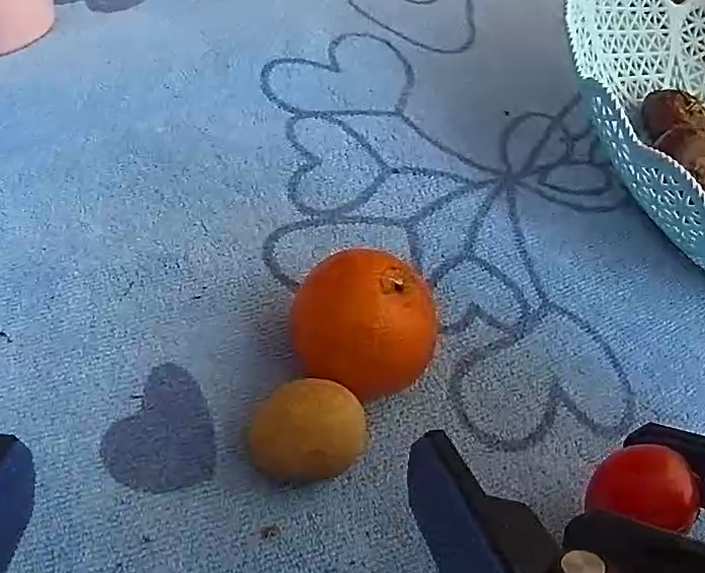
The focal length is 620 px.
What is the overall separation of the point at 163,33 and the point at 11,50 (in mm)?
78

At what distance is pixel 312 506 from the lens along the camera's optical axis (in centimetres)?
14.9

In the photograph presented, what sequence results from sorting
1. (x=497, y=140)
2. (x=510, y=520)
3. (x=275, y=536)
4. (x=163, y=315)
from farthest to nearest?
(x=497, y=140)
(x=163, y=315)
(x=275, y=536)
(x=510, y=520)

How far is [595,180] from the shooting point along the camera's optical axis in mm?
252

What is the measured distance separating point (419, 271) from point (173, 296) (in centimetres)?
7.9

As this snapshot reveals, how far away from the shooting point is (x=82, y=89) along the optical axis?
240 millimetres

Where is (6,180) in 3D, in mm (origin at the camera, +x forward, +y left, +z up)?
(200, 125, 40)

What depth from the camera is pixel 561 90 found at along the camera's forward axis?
0.29 m

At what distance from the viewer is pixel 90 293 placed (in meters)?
0.18

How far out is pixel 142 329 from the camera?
0.567 ft

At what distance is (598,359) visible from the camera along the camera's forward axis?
0.19 metres

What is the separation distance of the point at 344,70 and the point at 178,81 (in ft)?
0.24

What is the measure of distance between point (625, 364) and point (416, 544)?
94 mm

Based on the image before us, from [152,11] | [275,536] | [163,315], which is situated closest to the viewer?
[275,536]

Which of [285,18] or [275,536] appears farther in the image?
[285,18]

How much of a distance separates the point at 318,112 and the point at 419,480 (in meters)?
0.17

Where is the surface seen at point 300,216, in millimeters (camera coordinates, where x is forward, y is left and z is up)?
(211, 18, 24)

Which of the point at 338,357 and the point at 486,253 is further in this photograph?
the point at 486,253

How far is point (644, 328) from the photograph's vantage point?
0.20 m

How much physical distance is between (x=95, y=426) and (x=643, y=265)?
0.656 feet

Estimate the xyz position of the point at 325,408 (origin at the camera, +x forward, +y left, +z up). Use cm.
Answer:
(14.5, 0.6, -2.9)

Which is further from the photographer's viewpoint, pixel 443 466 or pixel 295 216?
pixel 295 216

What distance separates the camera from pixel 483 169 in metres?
0.24
